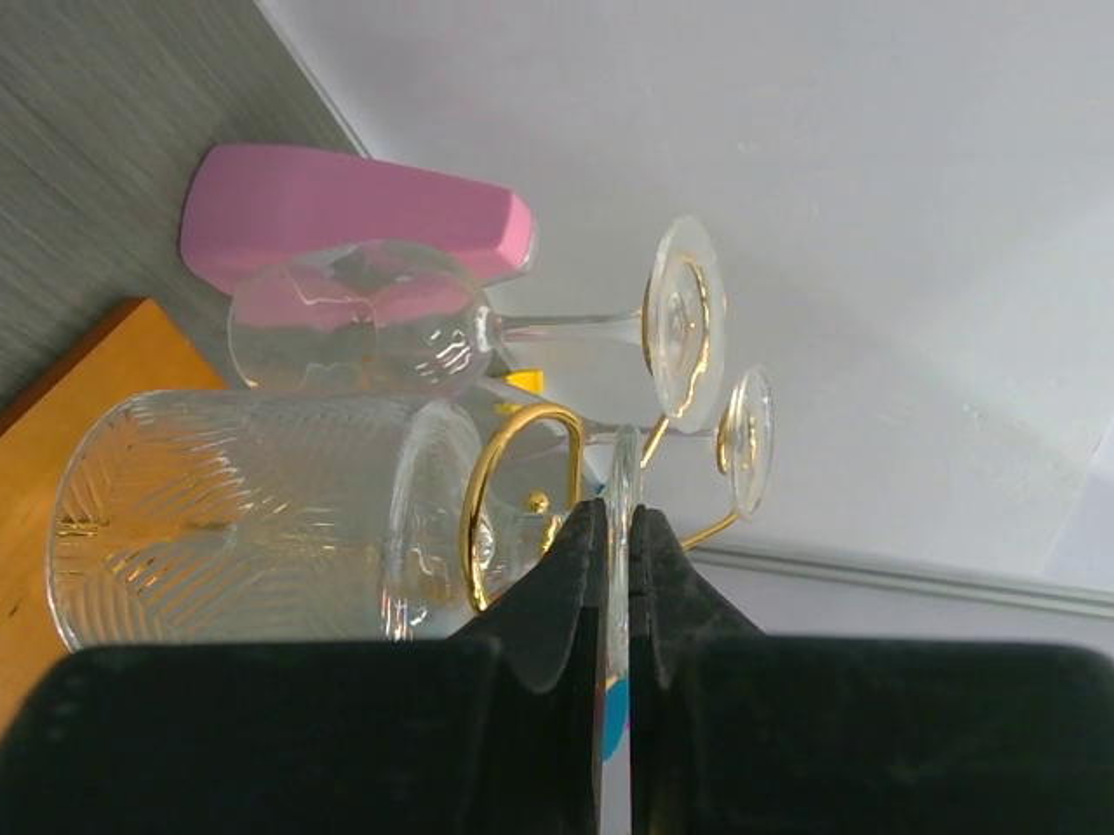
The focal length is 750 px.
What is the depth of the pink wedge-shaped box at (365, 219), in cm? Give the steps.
True size ≈ 20.9 cm
Edge pixels: (183, 219), (531, 219)
Apparent size = 531 − 183 = 348 px
Depth = focal length × true size ÷ apparent size = 750 × 20.9 ÷ 348 = 45.0 cm
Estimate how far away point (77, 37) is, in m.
0.383
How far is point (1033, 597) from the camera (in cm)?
103.0
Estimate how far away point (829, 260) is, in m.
0.593
